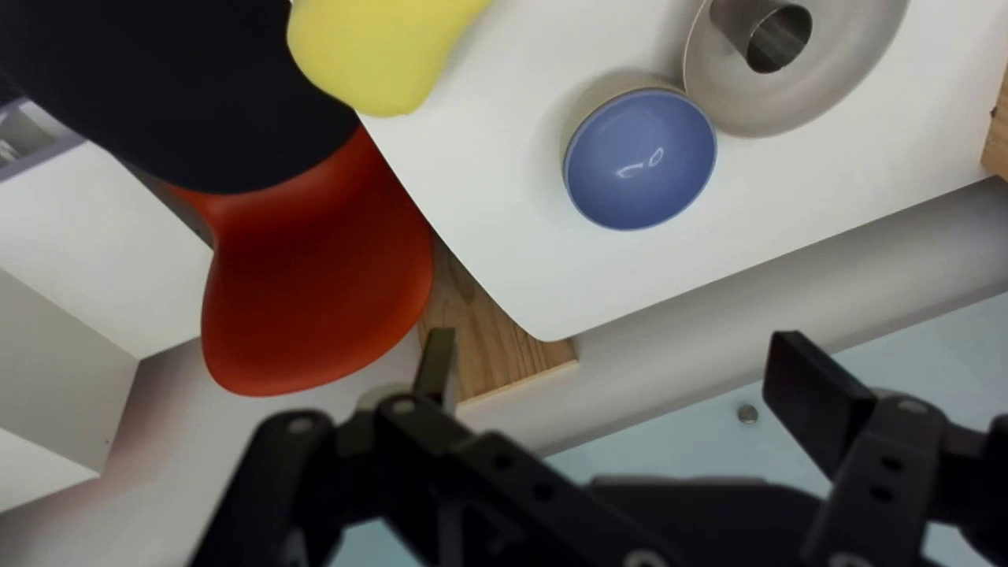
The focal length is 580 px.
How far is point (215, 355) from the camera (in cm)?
84.6
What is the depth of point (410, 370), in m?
1.031
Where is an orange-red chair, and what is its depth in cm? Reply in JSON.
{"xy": [314, 299], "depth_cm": 87.7}
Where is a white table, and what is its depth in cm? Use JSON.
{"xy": [505, 182], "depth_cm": 66.8}
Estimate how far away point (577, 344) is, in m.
0.959
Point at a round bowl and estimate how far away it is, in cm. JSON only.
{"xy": [642, 161], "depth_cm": 62.5}
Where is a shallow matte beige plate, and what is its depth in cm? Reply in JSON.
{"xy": [850, 47], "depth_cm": 59.7}
